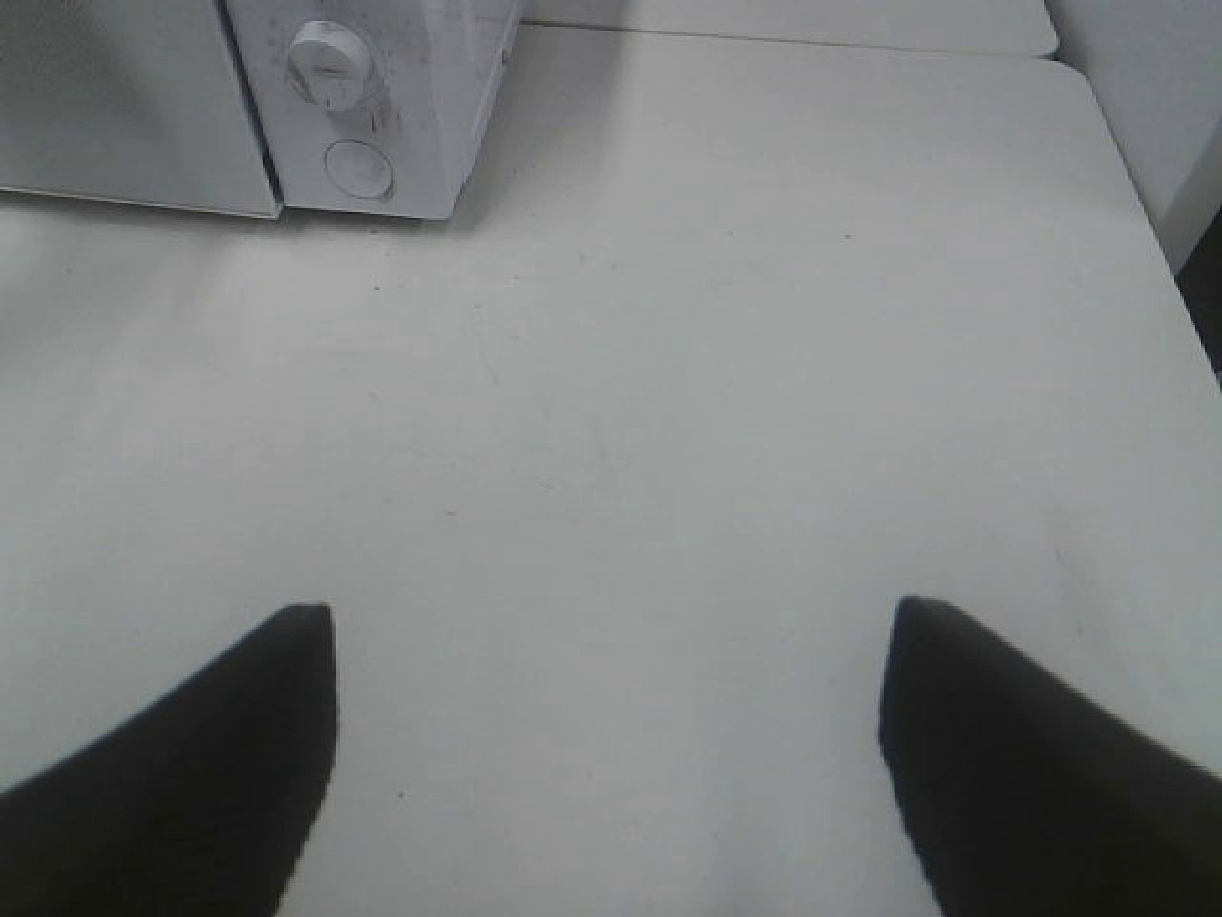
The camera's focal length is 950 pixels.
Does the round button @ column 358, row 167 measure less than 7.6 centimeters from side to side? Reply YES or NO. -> YES
